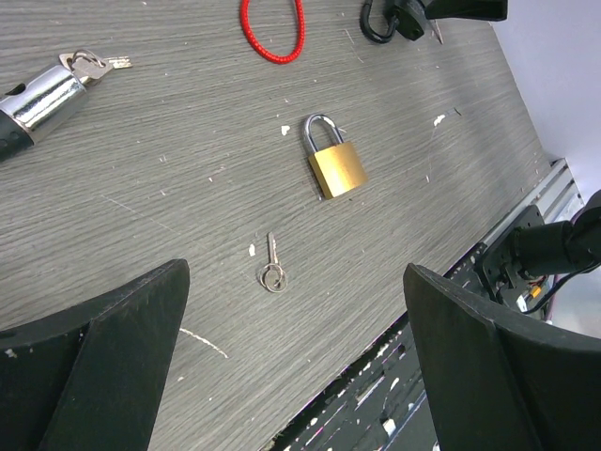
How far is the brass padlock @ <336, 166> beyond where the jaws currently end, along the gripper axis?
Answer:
approx. 14.9 cm
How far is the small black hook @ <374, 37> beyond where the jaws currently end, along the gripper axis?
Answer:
approx. 32.4 cm
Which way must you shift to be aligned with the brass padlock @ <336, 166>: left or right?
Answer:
right
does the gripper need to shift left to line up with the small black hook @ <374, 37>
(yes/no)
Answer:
no
